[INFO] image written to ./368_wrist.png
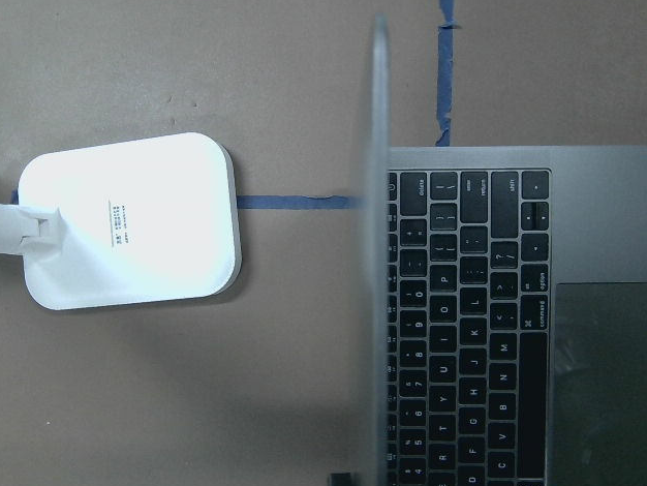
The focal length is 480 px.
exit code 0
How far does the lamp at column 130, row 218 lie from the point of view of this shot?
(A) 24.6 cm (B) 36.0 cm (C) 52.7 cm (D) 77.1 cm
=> (B) 36.0 cm
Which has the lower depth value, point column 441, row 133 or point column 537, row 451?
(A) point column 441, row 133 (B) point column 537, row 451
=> (B) point column 537, row 451
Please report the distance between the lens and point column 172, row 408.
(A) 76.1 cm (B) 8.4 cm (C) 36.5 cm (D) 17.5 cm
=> (C) 36.5 cm
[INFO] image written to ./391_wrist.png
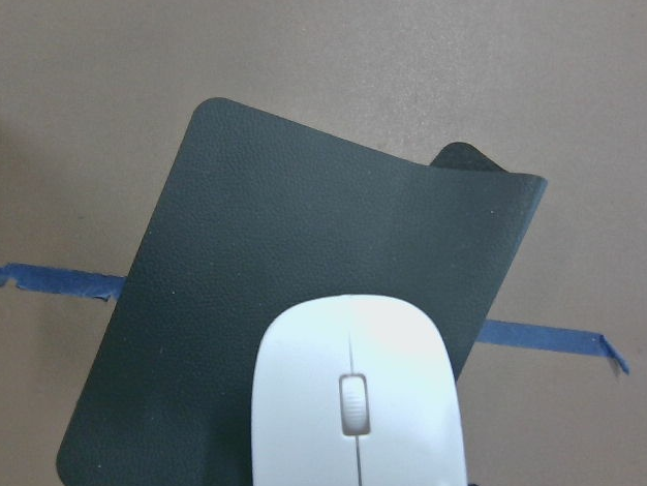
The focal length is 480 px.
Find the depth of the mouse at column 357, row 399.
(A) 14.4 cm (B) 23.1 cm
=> (A) 14.4 cm
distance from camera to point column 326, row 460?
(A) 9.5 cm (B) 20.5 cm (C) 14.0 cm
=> (C) 14.0 cm
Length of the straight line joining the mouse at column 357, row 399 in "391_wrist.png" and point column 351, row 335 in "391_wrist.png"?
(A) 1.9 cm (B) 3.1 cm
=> (A) 1.9 cm
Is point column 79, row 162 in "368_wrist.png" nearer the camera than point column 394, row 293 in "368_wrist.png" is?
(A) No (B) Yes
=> (A) No
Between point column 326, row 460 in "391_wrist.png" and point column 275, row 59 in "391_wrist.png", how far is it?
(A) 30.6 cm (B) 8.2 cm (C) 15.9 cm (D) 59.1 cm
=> (C) 15.9 cm
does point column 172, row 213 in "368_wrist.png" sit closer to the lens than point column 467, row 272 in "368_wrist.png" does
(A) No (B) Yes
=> (A) No
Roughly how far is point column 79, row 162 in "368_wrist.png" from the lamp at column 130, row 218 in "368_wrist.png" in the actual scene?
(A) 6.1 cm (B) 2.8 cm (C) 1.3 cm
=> (A) 6.1 cm
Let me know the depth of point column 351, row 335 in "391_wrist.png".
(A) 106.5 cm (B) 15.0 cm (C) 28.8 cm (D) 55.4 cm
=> (B) 15.0 cm
